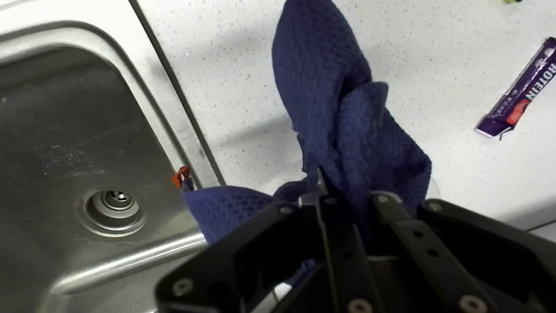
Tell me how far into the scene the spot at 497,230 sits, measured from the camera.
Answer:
About 107 mm.
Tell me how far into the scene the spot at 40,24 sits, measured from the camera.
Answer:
About 303 mm.
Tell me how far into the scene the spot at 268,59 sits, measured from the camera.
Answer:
About 356 mm.
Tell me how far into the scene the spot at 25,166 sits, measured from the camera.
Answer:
About 384 mm.
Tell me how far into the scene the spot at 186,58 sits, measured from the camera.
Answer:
About 340 mm.
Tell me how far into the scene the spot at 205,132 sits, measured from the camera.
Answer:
About 391 mm.
